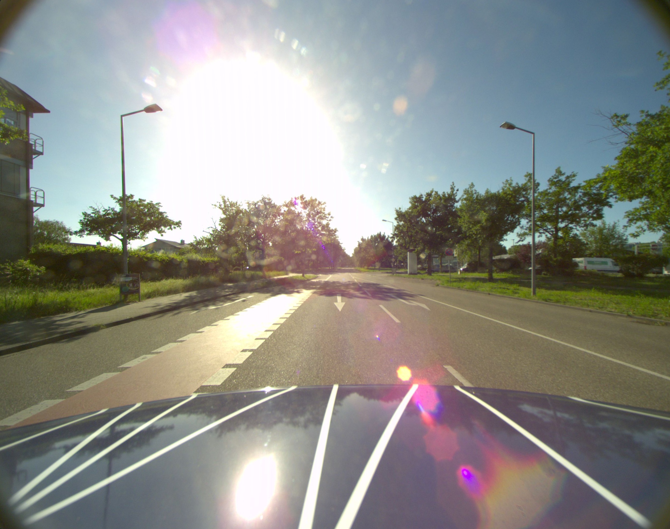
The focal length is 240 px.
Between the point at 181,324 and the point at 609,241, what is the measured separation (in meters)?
70.2

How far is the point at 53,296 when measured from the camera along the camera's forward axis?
10.1 metres

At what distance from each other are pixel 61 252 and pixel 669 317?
93.7 feet

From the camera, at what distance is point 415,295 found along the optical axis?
13.6 m

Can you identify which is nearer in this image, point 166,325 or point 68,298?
point 166,325

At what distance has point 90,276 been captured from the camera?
49.0ft

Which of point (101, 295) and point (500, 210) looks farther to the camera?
point (500, 210)

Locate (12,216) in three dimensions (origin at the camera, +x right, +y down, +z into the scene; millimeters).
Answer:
(-20110, -3153, 14605)

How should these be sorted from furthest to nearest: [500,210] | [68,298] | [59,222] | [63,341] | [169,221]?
[59,222] → [500,210] → [169,221] → [68,298] → [63,341]

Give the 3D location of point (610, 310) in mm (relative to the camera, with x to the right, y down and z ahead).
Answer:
(9769, 1550, 8372)

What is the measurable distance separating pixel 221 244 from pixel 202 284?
311 inches

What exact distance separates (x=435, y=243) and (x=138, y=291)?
83.8 ft

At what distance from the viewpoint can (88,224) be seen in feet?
38.0

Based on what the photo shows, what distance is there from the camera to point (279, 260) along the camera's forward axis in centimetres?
5692

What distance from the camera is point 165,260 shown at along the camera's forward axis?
60.8ft

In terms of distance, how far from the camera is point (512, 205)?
643 inches

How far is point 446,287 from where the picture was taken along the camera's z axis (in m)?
18.2

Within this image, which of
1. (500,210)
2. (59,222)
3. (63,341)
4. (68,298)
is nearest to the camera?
(63,341)

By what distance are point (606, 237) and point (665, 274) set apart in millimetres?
38272

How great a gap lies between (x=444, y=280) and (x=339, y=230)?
48.2ft

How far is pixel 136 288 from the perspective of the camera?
10.5 m

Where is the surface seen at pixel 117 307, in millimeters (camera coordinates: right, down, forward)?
(-9224, 1696, 9940)

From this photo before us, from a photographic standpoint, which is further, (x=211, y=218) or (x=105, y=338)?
(x=211, y=218)
